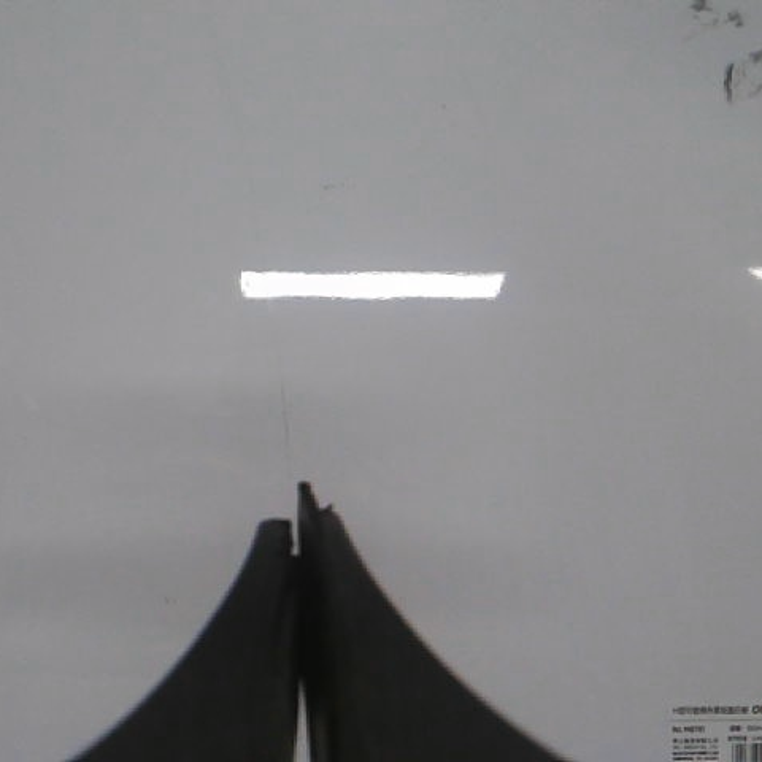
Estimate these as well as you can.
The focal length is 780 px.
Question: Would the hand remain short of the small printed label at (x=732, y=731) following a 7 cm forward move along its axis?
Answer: yep

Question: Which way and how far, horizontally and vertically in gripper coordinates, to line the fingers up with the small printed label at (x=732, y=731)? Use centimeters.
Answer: right 15.8 cm and down 15.5 cm

